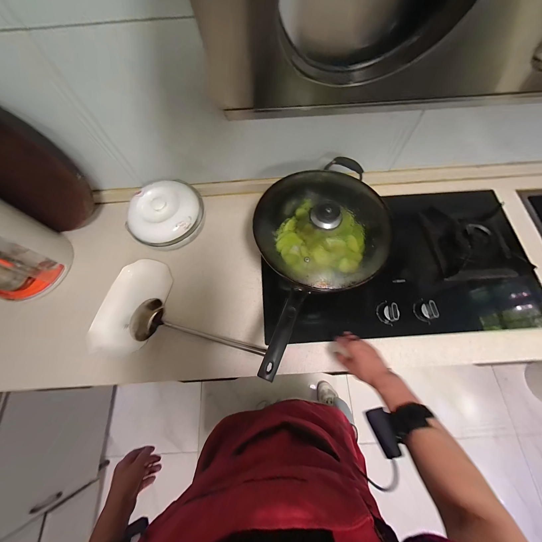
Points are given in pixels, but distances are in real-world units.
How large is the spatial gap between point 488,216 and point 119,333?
1.074 metres

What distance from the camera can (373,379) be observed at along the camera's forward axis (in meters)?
0.441

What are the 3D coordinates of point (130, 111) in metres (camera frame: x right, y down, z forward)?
(-0.343, -0.388, 0.565)

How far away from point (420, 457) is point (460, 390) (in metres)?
1.356

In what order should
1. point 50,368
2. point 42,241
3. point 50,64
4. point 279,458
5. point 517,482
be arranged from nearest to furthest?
point 279,458 → point 50,64 → point 42,241 → point 50,368 → point 517,482

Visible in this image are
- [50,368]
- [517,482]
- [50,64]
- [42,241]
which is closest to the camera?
[50,64]

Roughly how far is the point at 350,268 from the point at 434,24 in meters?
0.431

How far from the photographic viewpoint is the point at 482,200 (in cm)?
66.7

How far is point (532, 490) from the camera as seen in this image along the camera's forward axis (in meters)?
1.026

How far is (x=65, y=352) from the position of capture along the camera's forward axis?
0.875 metres

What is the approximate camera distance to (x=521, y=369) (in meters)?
1.144

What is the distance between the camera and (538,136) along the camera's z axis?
75.5cm

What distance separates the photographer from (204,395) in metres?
1.256

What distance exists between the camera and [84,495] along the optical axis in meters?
0.897

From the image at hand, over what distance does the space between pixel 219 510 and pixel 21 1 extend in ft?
2.634

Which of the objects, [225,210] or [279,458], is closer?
[279,458]

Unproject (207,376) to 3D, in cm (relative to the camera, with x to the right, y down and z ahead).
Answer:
(-16.2, 26.7, 58.9)

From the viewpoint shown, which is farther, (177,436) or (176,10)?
(177,436)

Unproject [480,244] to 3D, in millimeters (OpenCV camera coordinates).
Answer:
(605, -75, 673)

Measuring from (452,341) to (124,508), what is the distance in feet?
2.611

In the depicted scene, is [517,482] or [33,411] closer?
[33,411]

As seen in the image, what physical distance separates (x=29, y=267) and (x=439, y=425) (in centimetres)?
97.3

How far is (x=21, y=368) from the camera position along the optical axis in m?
0.767
